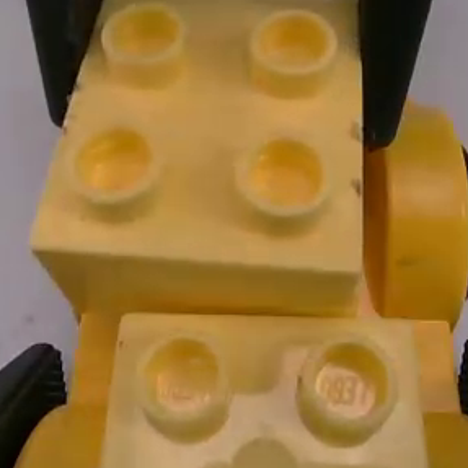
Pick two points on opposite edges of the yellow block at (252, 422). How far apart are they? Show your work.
Physical size ≈ 3.2 cm
Edges: (106, 422), (423, 422)
Size in pixels = 423 - 106 = 317 px
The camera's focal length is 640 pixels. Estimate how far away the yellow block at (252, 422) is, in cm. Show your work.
Depth = focal length × physical size / size in pixels = 640 × 3.2 / 317 = 6.5 cm
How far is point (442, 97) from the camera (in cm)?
13.5
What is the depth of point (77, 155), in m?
0.068
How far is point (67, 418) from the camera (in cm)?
7.4
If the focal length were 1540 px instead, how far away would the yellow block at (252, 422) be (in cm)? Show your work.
Depth = focal length × physical size / size in pixels = 1540 × 3.2 / 317 = 15.5 cm
